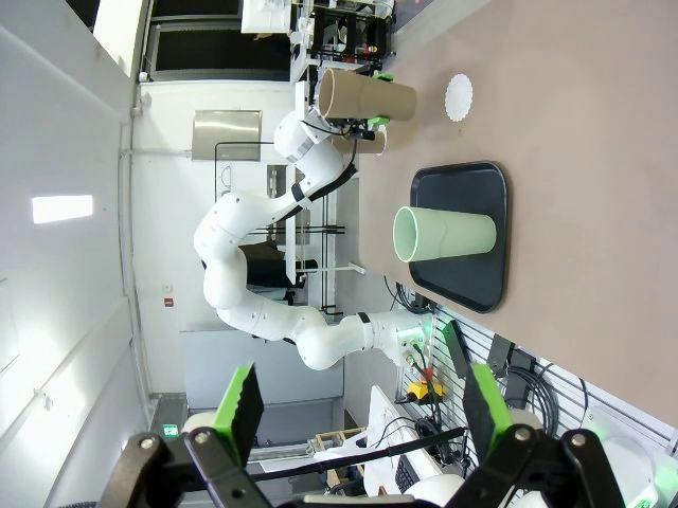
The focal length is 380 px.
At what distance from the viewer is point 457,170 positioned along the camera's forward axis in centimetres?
69.9

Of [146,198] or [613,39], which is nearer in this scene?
[613,39]

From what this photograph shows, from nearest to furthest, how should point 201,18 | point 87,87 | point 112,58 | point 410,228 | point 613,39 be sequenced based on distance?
point 613,39, point 410,228, point 87,87, point 112,58, point 201,18

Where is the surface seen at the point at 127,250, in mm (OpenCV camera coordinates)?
(-2432, -138, 3886)

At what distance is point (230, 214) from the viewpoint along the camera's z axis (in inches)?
32.08

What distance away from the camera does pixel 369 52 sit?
287.5cm

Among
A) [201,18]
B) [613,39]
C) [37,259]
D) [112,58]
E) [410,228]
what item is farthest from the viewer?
[201,18]

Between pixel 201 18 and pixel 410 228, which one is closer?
pixel 410 228

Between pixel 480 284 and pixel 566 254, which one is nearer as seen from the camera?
pixel 566 254

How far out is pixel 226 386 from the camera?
416.2 cm

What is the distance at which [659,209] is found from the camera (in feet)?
1.005

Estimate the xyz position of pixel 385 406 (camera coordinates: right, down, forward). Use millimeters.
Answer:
(167, 531, 1314)

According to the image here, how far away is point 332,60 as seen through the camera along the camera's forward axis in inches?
115.68

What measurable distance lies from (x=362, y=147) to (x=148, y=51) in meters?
4.301

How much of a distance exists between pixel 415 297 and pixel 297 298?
11.209 feet

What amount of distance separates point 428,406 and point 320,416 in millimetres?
3924

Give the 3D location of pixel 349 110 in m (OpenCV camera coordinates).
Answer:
(0.017, -0.265, 0.626)

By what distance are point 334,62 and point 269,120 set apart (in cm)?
147.2

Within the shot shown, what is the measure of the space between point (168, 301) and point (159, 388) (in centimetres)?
124.4

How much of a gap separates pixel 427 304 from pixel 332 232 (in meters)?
3.278

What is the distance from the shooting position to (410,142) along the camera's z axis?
0.889 metres

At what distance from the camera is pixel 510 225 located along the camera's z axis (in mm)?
570

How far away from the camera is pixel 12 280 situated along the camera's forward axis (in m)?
1.734
